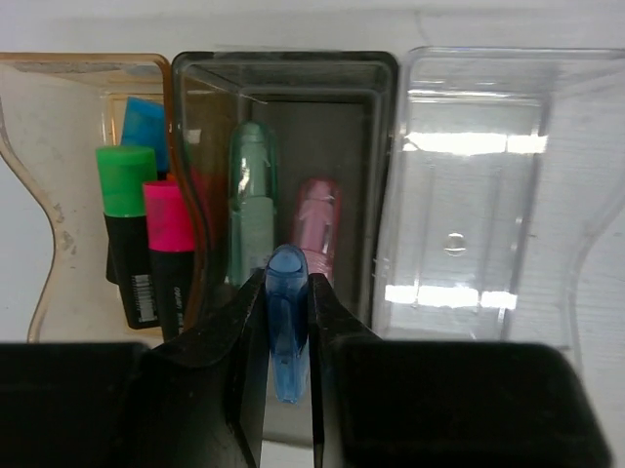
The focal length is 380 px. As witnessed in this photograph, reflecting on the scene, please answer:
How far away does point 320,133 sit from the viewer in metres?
0.197

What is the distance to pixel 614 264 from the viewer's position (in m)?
0.188

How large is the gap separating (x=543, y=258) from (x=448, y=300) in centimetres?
5.1

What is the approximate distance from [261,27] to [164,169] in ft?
0.283

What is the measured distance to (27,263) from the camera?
25.1 cm

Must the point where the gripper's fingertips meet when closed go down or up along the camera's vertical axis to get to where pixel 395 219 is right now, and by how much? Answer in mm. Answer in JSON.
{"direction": "up", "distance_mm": 26}

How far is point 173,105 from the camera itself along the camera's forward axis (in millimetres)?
141

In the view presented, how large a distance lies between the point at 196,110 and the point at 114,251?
0.298ft

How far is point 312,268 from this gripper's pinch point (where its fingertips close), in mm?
44

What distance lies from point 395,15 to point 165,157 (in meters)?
0.131

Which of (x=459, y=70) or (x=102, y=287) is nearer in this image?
(x=459, y=70)

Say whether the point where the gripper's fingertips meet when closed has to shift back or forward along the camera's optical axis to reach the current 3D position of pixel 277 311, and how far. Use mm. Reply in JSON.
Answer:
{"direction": "back", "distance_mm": 22}

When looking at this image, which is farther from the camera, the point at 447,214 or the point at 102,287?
the point at 102,287

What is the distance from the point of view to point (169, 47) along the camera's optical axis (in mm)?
200

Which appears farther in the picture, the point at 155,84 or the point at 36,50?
the point at 36,50

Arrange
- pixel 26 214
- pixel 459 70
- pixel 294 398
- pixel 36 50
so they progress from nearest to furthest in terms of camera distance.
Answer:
pixel 294 398
pixel 459 70
pixel 36 50
pixel 26 214

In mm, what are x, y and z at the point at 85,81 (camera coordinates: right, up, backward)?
(-108, 77, -187)

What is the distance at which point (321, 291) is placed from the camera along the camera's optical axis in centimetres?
12.3

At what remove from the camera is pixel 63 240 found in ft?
0.632

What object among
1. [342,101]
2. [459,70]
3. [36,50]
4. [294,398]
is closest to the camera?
[294,398]

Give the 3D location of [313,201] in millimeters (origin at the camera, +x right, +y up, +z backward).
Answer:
(4, 19, -196)

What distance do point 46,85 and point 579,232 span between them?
0.869 ft

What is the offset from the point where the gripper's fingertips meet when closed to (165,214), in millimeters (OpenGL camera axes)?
(-61, 28, -32)

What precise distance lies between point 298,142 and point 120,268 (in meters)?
0.115

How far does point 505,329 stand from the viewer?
205 mm

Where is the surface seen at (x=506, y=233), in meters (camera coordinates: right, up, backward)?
(0.102, 0.002, -0.193)

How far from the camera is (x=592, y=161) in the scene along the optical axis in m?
0.179
